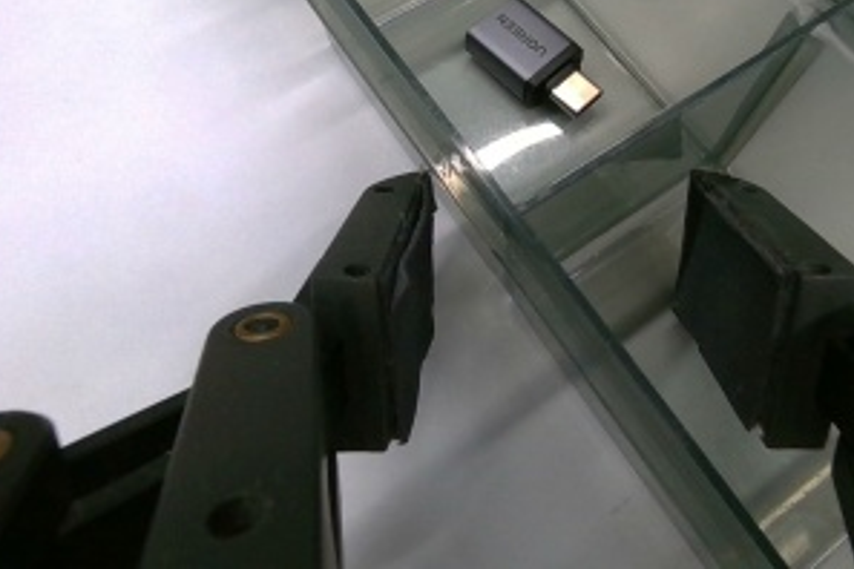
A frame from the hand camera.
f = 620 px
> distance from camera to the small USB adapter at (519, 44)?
Estimated at 11.8 cm.
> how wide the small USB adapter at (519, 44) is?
That'd be about 1.5 cm.
